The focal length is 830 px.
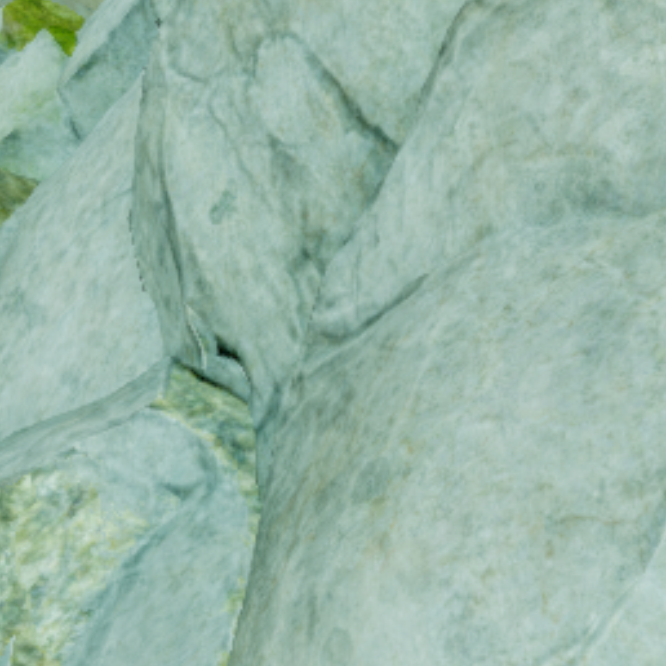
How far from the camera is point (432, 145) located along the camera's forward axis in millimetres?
2537

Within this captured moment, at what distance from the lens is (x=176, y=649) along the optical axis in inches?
120

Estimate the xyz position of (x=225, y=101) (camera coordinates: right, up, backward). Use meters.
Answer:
(-0.48, 1.07, -3.71)

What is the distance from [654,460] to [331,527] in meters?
0.79

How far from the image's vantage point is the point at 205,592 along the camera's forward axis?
10.5ft

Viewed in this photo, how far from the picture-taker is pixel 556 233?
2.03 m

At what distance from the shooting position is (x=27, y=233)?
19.7 feet

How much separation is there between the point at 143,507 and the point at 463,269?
2.08m

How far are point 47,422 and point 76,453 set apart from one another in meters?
0.91

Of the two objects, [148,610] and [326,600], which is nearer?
[326,600]

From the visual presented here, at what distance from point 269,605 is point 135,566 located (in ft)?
5.76

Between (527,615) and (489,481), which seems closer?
(527,615)

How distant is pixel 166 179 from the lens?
13.2ft

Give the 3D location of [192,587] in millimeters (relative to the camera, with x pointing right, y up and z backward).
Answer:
(-509, -926, -3259)

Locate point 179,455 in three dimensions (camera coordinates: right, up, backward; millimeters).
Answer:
(-647, -506, -3712)

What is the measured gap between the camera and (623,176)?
192 centimetres

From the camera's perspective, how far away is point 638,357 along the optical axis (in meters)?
1.53

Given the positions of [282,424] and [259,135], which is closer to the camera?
[282,424]

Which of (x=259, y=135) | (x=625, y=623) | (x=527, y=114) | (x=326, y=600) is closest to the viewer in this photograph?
(x=625, y=623)

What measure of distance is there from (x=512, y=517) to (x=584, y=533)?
15 cm

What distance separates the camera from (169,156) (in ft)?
13.1

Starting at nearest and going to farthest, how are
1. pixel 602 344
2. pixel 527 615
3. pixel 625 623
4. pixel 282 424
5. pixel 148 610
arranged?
pixel 625 623 < pixel 527 615 < pixel 602 344 < pixel 282 424 < pixel 148 610

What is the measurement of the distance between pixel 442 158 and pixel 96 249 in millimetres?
3119
